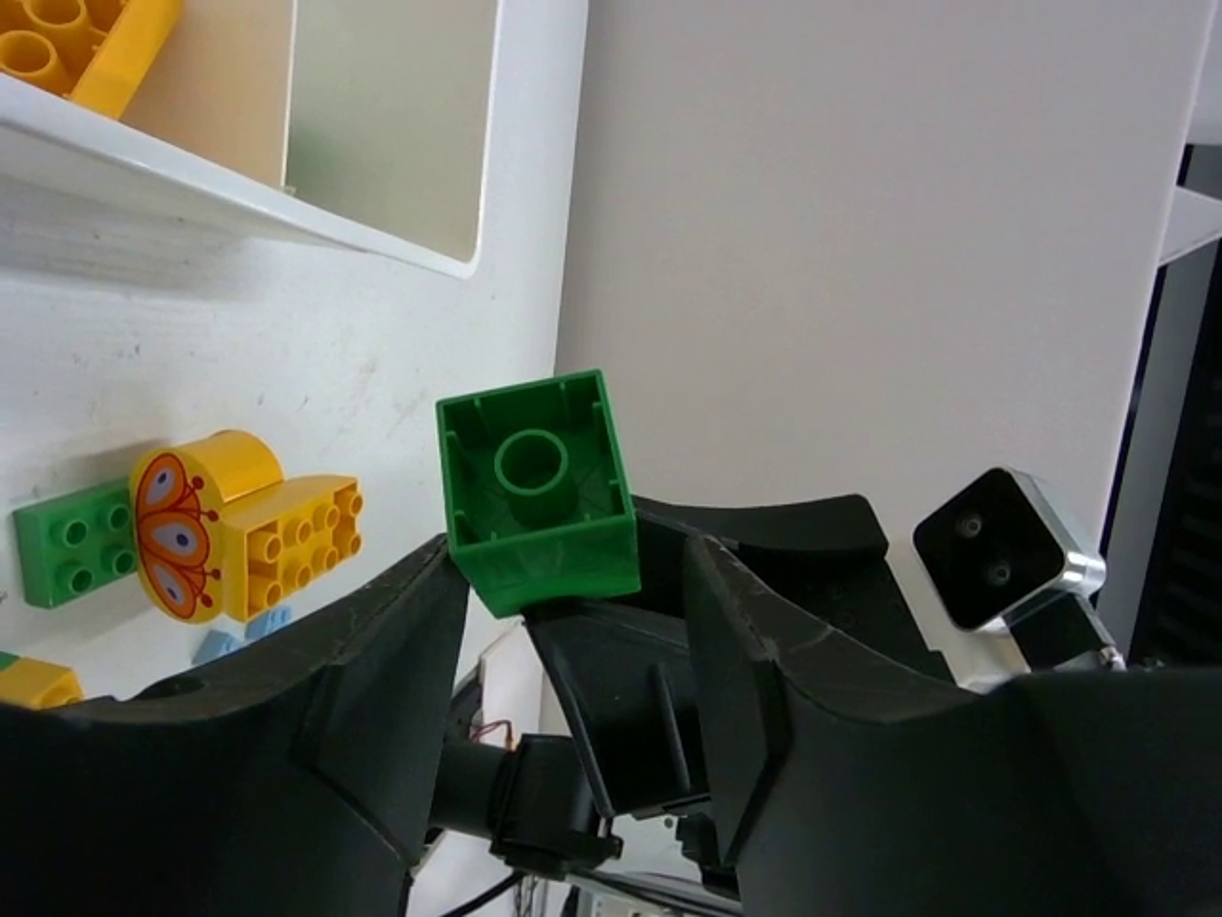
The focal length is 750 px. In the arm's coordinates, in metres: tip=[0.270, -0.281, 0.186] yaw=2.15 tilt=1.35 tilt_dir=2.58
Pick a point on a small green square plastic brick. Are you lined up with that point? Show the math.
Small green square plastic brick: at (541, 516)
Spot straight below the gripper: (585, 550)
Gap right in the picture ≈ -0.005 m
Gap up in the picture ≈ 0.009 m
Picture right, in the arm's axes = (cos(yaw), sin(yaw)) = (cos(2.15), sin(2.15)) = (-0.547, 0.837)
Picture up, in the arm's axes = (-sin(yaw), cos(yaw)) = (-0.837, -0.547)
Move = gap right · picture right + gap up · picture up = -0.005 · (-0.547, 0.837) + 0.009 · (-0.837, -0.547) = (-0.005, -0.009) m
New position = tip + move = (0.270, -0.281) + (-0.005, -0.009) = (0.265, -0.290) m
Distance to move = √((-0.005)² + (-0.009)²) = 0.010 m
Lined up (within 0.02 m)? 0.010 < 0.02, so yes
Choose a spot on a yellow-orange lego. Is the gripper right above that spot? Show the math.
Yellow-orange lego: at (235, 535)
Spot straight below the gripper: (585, 550)
Gap right in the picture ≈ 0.037 m (measured in the arm's xy plane; from this camera angle, the point appears left of the landing spot)
Gap up in the picture ≈ -0.037 m (measured in the arm's xy plane; from this camera angle, the point appears above the landing spot)
Picture right, in the arm's axes = (cos(yaw), sin(yaw)) = (cos(2.15), sin(2.15)) = (-0.547, 0.837)
Picture up, in the arm's axes = (-sin(yaw), cos(yaw)) = (-0.837, -0.547)
Move = gap right · picture right + gap up · picture up = 0.037 · (-0.547, 0.837) + (-0.037) · (-0.837, -0.547) = (0.011, 0.051) m
New position = tip + move = (0.270, -0.281) + (0.011, 0.051) = (0.281, -0.230) m
Distance to move = √(0.011² + 0.051²) = 0.052 m
Lined up (within 0.02 m)? 0.052 ≥ 0.02, so no
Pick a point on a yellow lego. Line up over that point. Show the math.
Yellow lego: at (86, 52)
Spot straight below the gripper: (585, 550)
Gap right in the picture ≈ 0.059 m (measured in the arm's xy plane; from this camera angle, the point appears left of the landing spot)
Gap up in the picture ≈ 0.092 m
Picture right, in the arm's axes = (cos(yaw), sin(yaw)) = (cos(2.15), sin(2.15)) = (-0.547, 0.837)
Picture up, in the arm's axes = (-sin(yaw), cos(yaw)) = (-0.837, -0.547)
Move = gap right · picture right + gap up · picture up = 0.059 · (-0.547, 0.837) + 0.092 · (-0.837, -0.547) = (-0.109, -0.001) m
New position = tip + move = (0.270, -0.281) + (-0.109, -0.001) = (0.161, -0.282) m
Distance to move = √((-0.109)² + (-0.001)²) = 0.109 m
Lined up already (within 0.02 m)? 0.109 ≥ 0.02, so no
